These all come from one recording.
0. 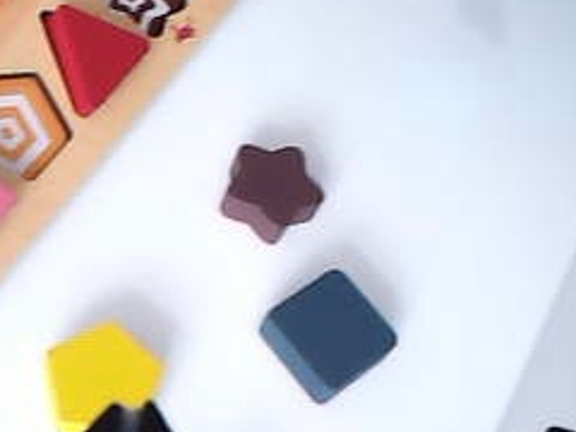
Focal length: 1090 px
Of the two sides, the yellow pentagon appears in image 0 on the left.
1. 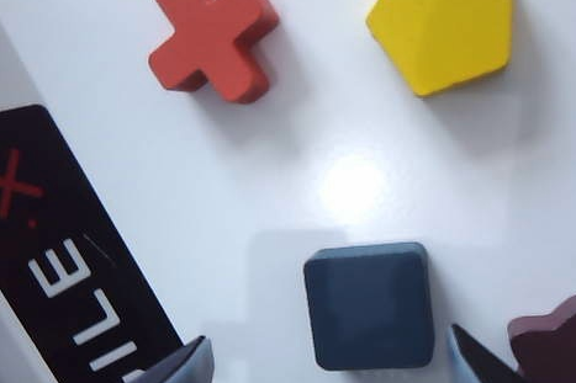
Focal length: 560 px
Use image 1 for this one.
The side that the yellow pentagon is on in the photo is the right.
